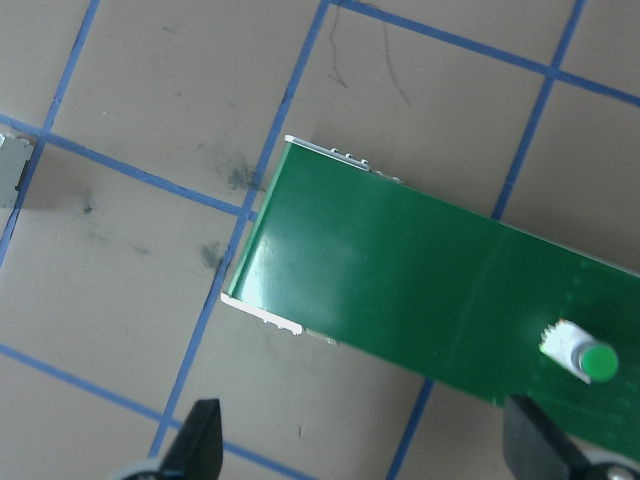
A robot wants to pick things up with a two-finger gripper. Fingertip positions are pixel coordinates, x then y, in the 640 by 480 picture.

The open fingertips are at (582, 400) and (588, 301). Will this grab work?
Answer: Yes

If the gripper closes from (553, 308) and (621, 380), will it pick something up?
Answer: Yes

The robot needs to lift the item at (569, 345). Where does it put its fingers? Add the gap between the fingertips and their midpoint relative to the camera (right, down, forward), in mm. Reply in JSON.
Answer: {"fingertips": [[561, 380], [593, 322]], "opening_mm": 53, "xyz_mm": [198, 90, 364]}

